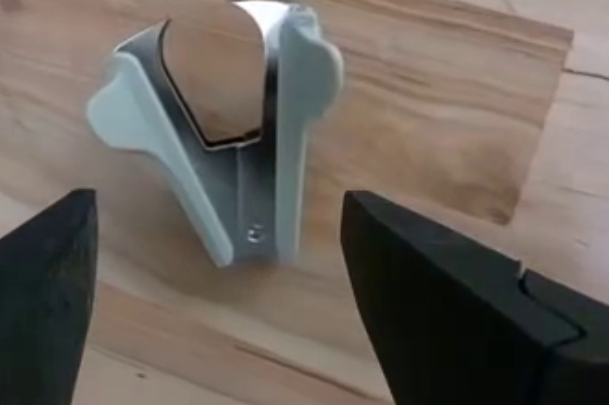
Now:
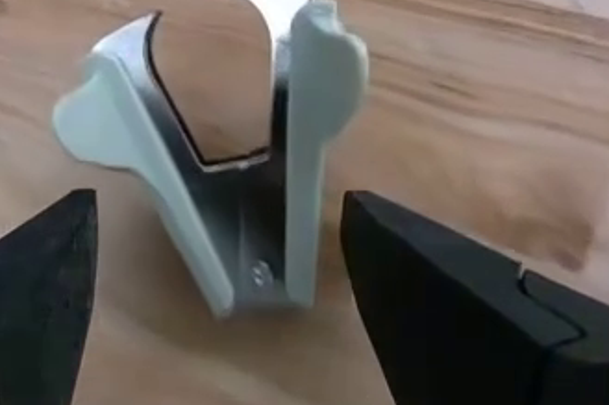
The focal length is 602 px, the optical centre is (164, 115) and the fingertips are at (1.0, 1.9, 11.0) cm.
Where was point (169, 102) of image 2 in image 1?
[178, 94]
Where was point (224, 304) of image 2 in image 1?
[225, 259]
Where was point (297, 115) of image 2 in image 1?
[285, 106]
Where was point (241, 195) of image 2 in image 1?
[239, 170]
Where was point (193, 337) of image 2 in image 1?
[194, 284]
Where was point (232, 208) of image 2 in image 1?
[231, 181]
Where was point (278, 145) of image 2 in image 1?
[269, 130]
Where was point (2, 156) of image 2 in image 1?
[28, 139]
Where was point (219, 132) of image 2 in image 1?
[216, 116]
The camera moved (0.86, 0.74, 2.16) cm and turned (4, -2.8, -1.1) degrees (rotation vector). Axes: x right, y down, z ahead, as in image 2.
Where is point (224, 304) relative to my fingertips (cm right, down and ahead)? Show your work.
In image 1: (225, 259)
Lens distortion: small
Corrected for the turn = (225, 259) rotated by (-4, 2.8, 1.1) degrees = (253, 307)
Shift in x = 253 - 224 = 29 px
Pixels from centre = 253 - 164 = 89 px
Depth = (focal length * move right - pixels from centre * move ahead) / shift = (602 * 0.86 - 89 * 2.16) / 29 = (517.72 - 192.24) / 29 = 325.48 / 29 = 11.2 cm
Right of the camera = (x - centre x) * depth / focal length = (224 - 164) * 11.2 / 602 = 1.1 cm
Down from the camera = (y - centre y) * depth / focal length = (304 - 115) * 11.2 / 602 = 3.5 cm
Offset = (right, down, depth) - fingertips = (1.1, 3.5, 11.2) - (1.0, 1.9, 11.0) = (0.1, 1.6, 0.2) cm
Between the fingers? maybe
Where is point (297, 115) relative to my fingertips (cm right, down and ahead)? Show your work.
In image 1: (285, 106)
Lens distortion: small
Corrected for the turn = (285, 106) rotated by (-4, 2.8, 1.1) degrees = (316, 151)
Shift in y = 151 - 115 = 36 px
Pixels from centre = 151 - 115 = 36 px
Depth = (focal length * move down - pixels from centre * move ahead) / shift = (602 * 0.74 - 36 * 2.16) / 36 = (445.48 - 77.76) / 36 = 367.72 / 36 = 10.2 cm
Right of the camera = (x - centre x) * depth / focal length = (297 - 164) * 10.2 / 602 = 2.3 cm
Down from the camera = (y - centre y) * depth / focal length = (115 - 115) * 10.2 / 602 = 0.0 cm
Offset = (right, down, depth) - fingertips = (2.3, 0.0, 10.2) - (1.0, 1.9, 11.0) = (1.3, -1.9, -0.8) cm
Between the fingers? no
